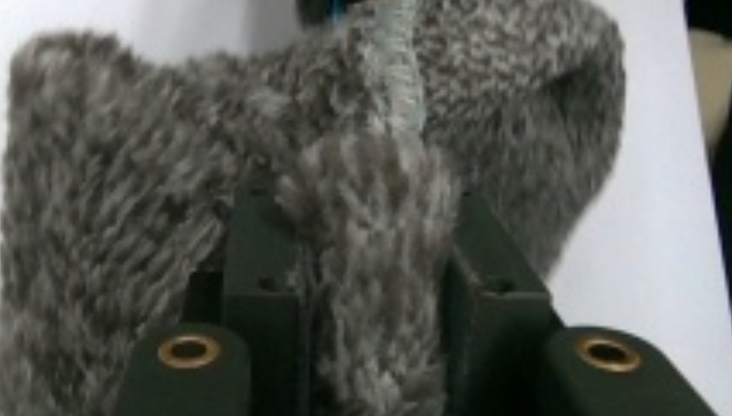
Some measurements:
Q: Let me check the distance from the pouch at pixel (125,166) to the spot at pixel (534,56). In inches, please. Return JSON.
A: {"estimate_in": 2.1}
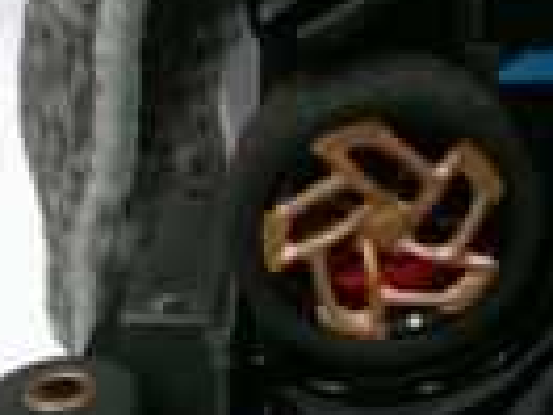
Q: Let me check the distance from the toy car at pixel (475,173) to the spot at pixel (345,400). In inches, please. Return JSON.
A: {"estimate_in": 0.9}
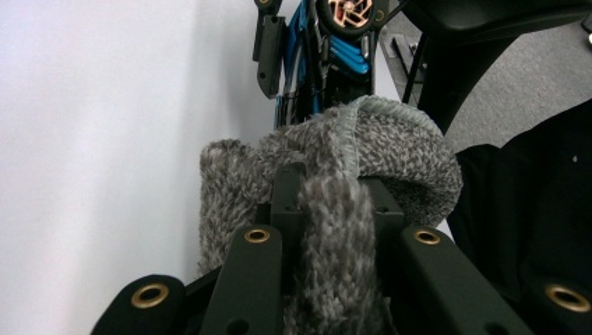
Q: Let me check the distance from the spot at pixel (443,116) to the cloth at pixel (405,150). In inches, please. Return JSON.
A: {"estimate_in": 15.1}
